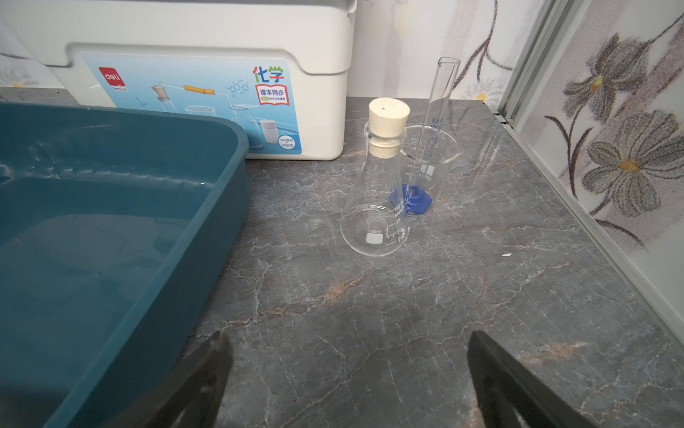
The spot at 352,334 is less than 14cm from camera, true? True or false?
False
How far into the scene is the spot at 63,36, counting from the camera? In cm, please. Number only.
17.8
i need the depth for the spot at 487,200
In cm, please. Number only.
26.5
The spot at 487,200 and the spot at 111,91: distance? In cm, please. Number only.
38.0
Of the spot at 196,276 and the spot at 473,309, which is a longer way from the camera?
spot at 473,309
What is the distance between the camera and the spot at 419,284? In cm, please. Number only.
19.9
Guess how far the spot at 111,91 is from the lens. In cm, please. Number only.
21.6
